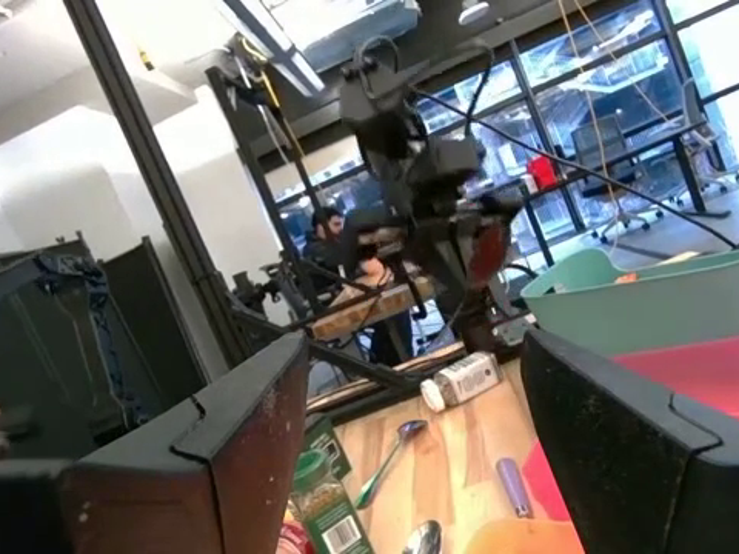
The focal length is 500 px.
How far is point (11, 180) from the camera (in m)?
3.600
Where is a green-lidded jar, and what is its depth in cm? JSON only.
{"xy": [324, 510], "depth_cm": 41.6}
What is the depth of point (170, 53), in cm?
344.9
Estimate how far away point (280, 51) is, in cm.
330.9
